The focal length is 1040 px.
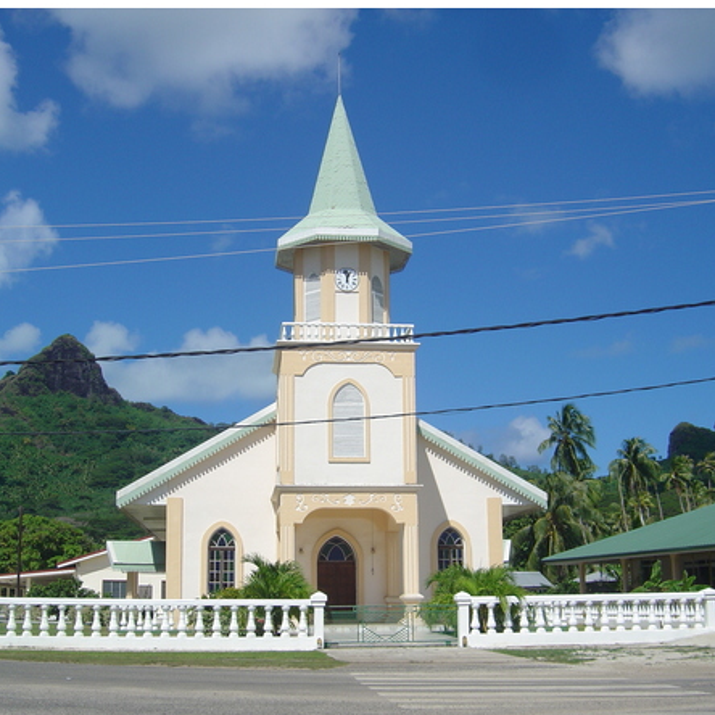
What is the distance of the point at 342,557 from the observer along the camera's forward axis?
3111cm

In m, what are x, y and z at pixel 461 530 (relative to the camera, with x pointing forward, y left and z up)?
(30.96, -3.10, -5.17)

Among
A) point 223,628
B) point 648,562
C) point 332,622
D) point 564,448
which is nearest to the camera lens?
point 223,628

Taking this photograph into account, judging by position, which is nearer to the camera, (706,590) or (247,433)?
(706,590)

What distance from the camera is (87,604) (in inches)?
878

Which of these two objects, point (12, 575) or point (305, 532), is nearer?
point (305, 532)

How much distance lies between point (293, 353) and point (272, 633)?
9.19m

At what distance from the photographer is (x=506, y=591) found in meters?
23.3

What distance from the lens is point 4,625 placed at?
73.9 ft

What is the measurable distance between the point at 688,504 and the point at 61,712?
2741 inches

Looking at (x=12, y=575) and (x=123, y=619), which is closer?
(x=123, y=619)

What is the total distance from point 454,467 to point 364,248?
7148 millimetres

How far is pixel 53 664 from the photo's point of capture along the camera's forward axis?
57.7 ft

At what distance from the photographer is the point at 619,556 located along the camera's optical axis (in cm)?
4266

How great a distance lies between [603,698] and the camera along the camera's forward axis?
12.8 meters

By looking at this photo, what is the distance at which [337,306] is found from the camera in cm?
3045

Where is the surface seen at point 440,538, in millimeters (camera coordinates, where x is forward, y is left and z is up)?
(30844, -2464, -5389)

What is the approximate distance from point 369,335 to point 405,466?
13.0ft

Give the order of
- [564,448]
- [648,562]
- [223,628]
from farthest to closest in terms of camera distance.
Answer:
[564,448], [648,562], [223,628]

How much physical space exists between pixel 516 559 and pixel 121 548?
107 ft

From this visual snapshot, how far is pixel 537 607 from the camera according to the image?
22.6 meters

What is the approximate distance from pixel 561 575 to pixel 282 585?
47301mm

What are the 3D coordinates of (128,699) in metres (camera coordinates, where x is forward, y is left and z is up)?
(12.41, 2.77, -4.14)
